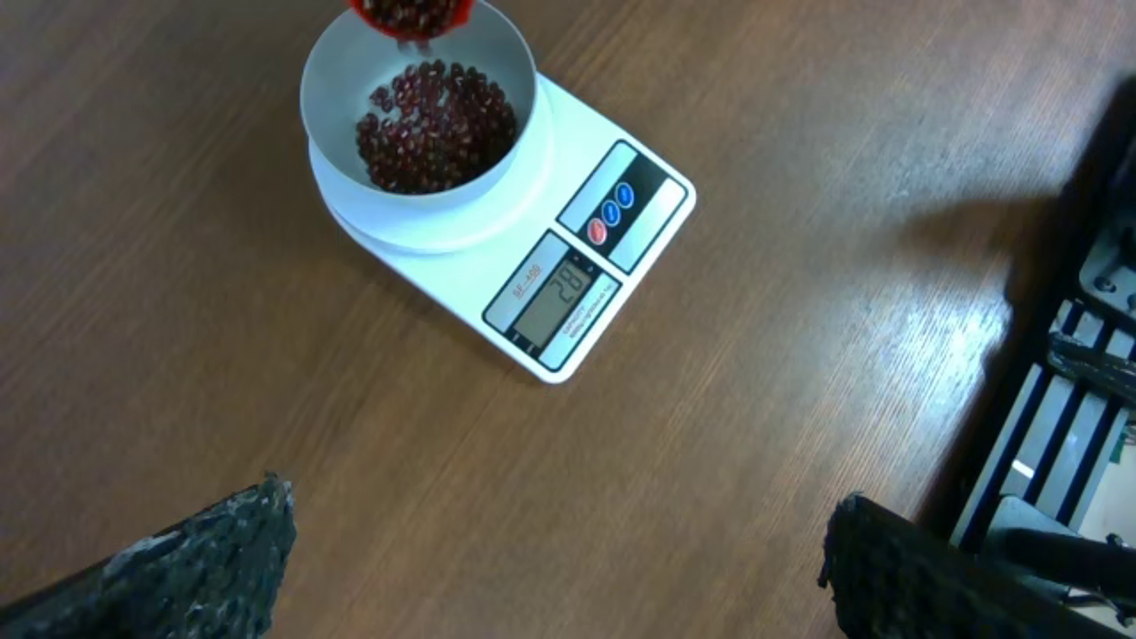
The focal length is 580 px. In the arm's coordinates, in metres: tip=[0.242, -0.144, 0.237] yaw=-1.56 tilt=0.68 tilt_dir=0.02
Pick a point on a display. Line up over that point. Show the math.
Display: at (554, 302)
Spot straight below the gripper: (570, 471)
Gap right in the picture ≈ -0.010 m
Gap up in the picture ≈ 0.096 m
Picture right, in the arm's axes = (cos(yaw), sin(yaw)) = (cos(-1.56), sin(-1.56)) = (0.011, -1.000)
Picture up, in the arm's axes = (-sin(yaw), cos(yaw)) = (1.000, 0.011)
Move = gap right × picture right + gap up × picture up = -0.010 × (0.011, -1.000) + 0.096 × (1.000, 0.011) = (0.096, 0.011) m
Goal = tip + move = (0.242, -0.144) + (0.096, 0.011) = (0.338, -0.133) m
Distance to move = √(0.096² + 0.011²) = 0.097 m
Already lined up (within 0.02 m)? 0.097 ≥ 0.02, so no
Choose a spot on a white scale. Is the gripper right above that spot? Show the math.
White scale: at (535, 263)
Spot straight below the gripper: (570, 471)
Gap right in the picture ≈ -0.022 m
Gap up in the picture ≈ 0.119 m
Picture right, in the arm's axes = (cos(yaw), sin(yaw)) = (cos(-1.56), sin(-1.56)) = (0.011, -1.000)
Picture up, in the arm's axes = (-sin(yaw), cos(yaw)) = (1.000, 0.011)
Move = gap right × picture right + gap up × picture up = -0.022 × (0.011, -1.000) + 0.119 × (1.000, 0.011) = (0.119, 0.023) m
Goal = tip + move = (0.242, -0.144) + (0.119, 0.023) = (0.361, -0.121) m
Distance to move = √(0.119² + 0.023²) = 0.121 m
Lined up (within 0.02 m)? 0.121 ≥ 0.02, so no
